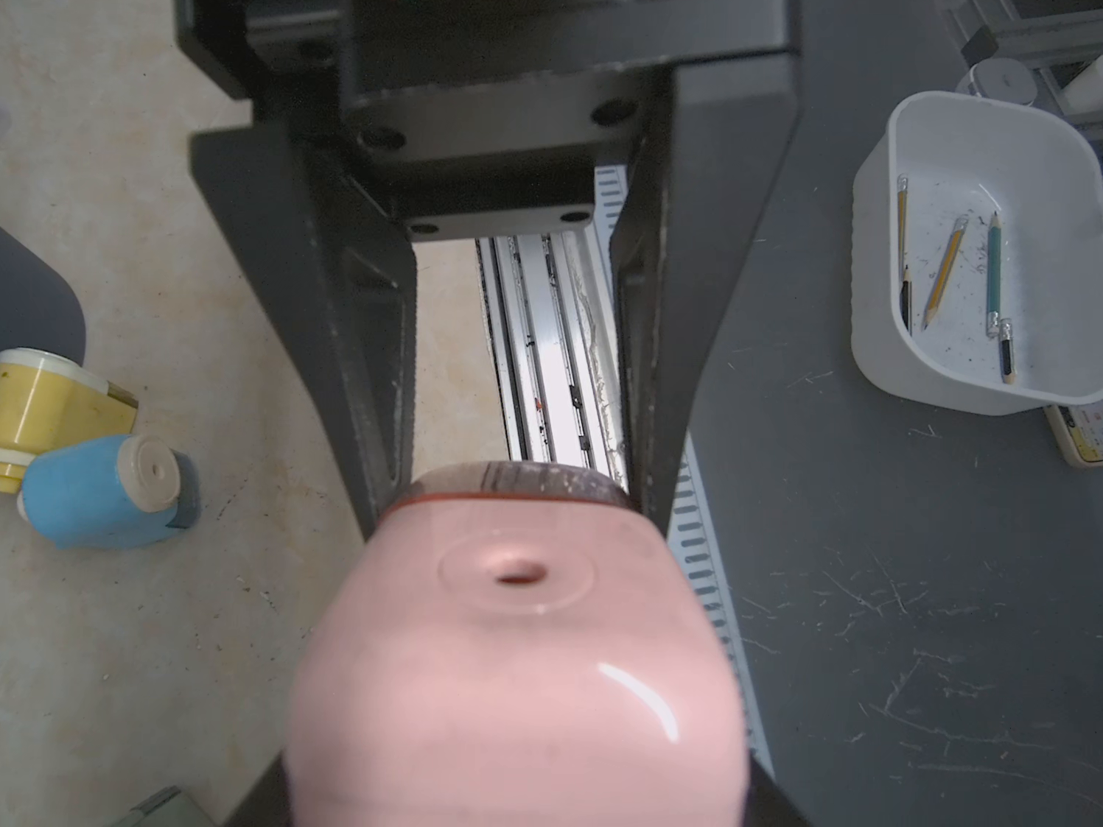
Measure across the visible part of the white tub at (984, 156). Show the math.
True span ≈ 24.9 cm
Edges: (989, 99), (989, 414)
Span in pixels = 414 - 99 = 315 px
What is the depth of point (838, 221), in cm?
45.8
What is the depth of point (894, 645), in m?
0.350
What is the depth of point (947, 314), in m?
0.423
